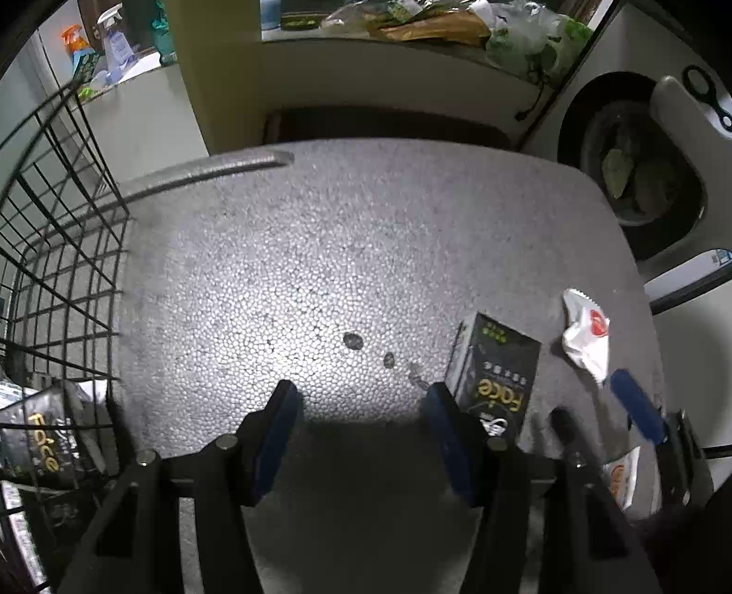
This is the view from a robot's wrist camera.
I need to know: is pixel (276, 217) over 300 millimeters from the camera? nope
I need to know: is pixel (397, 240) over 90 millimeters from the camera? yep
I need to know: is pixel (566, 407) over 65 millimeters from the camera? yep
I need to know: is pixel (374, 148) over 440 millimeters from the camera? nope
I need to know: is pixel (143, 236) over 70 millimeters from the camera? yep
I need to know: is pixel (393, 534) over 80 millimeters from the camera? yep
